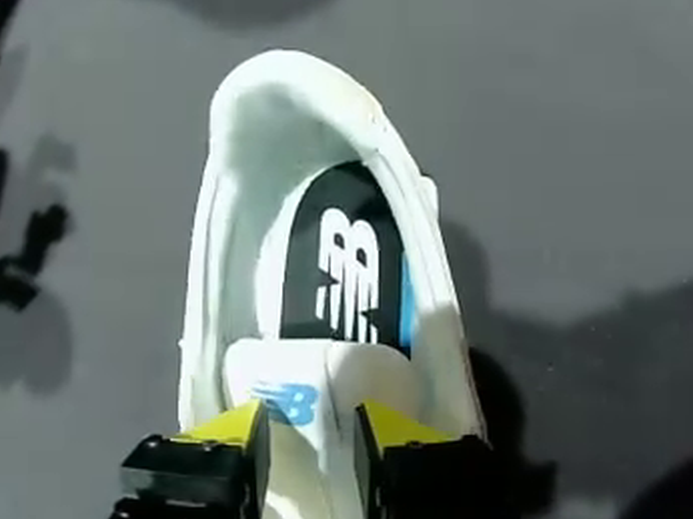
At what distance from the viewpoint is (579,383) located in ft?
0.594

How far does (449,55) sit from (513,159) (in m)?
0.074

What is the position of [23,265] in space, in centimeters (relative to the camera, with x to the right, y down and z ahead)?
(-23.9, 0.6, 24.8)

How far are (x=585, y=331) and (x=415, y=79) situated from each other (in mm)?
163

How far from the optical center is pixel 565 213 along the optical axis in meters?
0.197

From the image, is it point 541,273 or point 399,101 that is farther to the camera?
point 399,101

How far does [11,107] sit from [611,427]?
514 millimetres

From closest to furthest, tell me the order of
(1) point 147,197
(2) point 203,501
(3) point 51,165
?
(2) point 203,501 → (1) point 147,197 → (3) point 51,165

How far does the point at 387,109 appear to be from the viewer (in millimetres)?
223

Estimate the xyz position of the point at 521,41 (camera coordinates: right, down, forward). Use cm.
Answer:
(10.7, -13.1, 21.7)

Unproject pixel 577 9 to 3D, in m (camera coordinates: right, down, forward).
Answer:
(0.155, -0.164, 0.214)

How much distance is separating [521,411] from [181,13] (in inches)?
13.46

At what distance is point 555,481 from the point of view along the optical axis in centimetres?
17.4

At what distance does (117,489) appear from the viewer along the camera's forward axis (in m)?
0.208

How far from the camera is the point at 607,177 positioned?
196 mm

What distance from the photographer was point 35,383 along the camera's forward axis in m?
0.230

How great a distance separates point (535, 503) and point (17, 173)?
42.4 cm

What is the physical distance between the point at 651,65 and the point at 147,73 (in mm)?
345

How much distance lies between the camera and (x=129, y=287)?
229 millimetres

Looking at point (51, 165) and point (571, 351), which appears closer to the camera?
point (571, 351)

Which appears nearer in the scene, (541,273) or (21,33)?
(541,273)

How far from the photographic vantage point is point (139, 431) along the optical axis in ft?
0.695

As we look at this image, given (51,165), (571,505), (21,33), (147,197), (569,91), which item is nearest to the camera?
(571,505)
